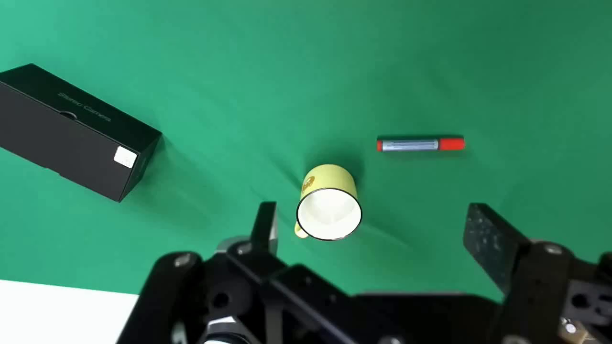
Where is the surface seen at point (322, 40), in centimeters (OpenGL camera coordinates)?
(1.9, 17.9, -47.0)

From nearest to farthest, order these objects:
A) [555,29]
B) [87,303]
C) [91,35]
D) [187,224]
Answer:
1. [555,29]
2. [91,35]
3. [187,224]
4. [87,303]

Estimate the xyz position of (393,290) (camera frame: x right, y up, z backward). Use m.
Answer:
(0.173, -0.236, -0.708)

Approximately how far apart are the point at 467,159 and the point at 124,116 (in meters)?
0.534

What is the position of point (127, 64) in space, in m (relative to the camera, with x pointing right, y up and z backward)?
(-0.257, 0.156, -0.501)

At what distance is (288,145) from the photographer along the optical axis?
0.552 metres

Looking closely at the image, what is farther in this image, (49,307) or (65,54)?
(49,307)

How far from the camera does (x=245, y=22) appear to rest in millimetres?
464

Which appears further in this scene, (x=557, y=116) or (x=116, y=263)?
(x=116, y=263)

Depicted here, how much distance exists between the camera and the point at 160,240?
670mm

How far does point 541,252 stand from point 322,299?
0.253ft

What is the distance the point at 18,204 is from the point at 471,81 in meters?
0.791

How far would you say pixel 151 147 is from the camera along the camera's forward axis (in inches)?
21.10

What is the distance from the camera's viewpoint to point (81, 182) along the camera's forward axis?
514mm

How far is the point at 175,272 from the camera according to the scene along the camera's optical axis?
0.101 meters

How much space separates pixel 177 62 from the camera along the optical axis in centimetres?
49.6

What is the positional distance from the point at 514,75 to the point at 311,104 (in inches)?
11.15

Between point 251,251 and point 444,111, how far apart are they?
470mm

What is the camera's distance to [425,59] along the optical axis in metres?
0.476

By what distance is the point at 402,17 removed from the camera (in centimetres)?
45.2

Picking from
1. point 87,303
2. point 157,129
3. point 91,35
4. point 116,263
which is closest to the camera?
point 91,35

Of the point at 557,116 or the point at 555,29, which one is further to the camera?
the point at 557,116

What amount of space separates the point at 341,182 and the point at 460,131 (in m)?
0.196
